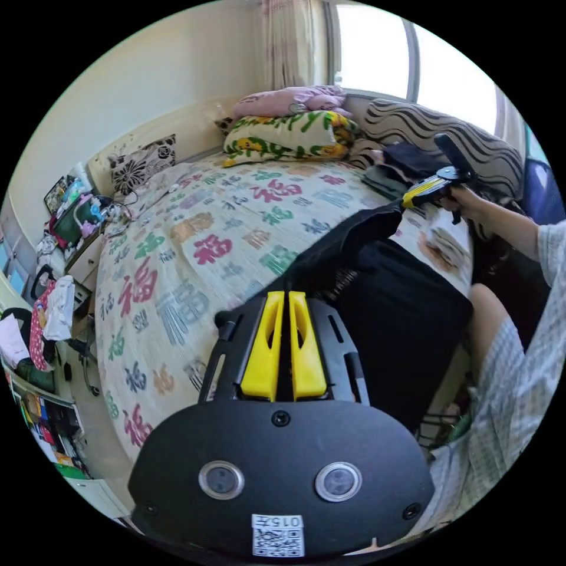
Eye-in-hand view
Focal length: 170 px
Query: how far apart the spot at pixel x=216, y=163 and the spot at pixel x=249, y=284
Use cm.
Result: 132.6 cm
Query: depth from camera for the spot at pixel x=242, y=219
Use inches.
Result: 23.3 in
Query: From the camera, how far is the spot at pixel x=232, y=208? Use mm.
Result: 646 mm
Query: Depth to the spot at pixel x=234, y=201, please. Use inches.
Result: 26.6 in
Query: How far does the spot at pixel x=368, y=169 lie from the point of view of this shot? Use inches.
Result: 27.8 in
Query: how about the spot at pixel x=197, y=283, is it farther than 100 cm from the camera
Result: no
